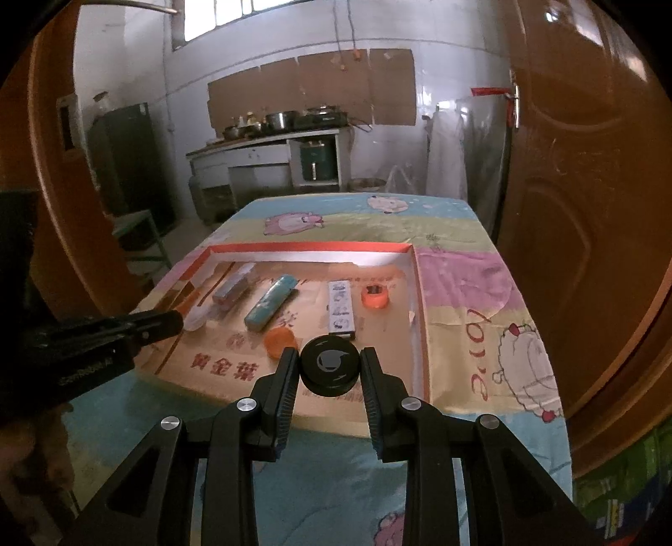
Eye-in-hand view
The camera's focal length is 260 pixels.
Kindly provide the distance between the round black lid at (330, 366) and the surface at (139, 174).
around 112.9in
How much distance separates the camera from the round black lid at (330, 366)?
around 4.6in
Looking at this photo, what's the depth of the surface at (336, 383)?
around 4.4in
